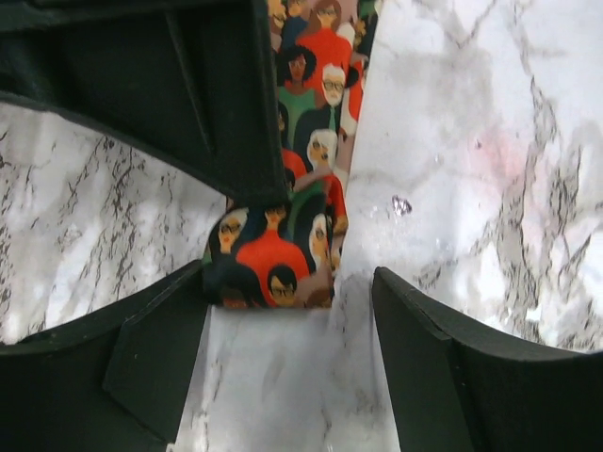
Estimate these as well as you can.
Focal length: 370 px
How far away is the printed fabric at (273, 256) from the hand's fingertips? Distance is 2.7 centimeters.
